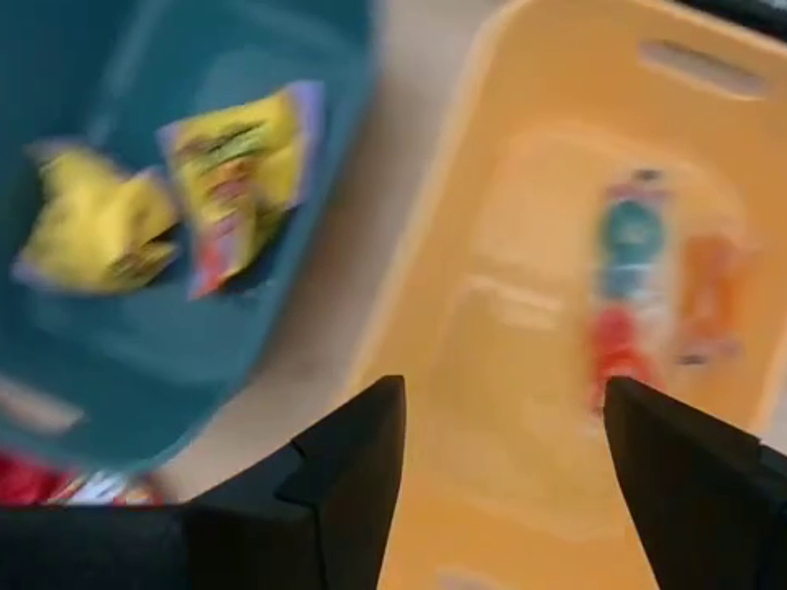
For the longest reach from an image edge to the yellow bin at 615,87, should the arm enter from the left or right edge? left
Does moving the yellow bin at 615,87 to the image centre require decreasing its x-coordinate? yes
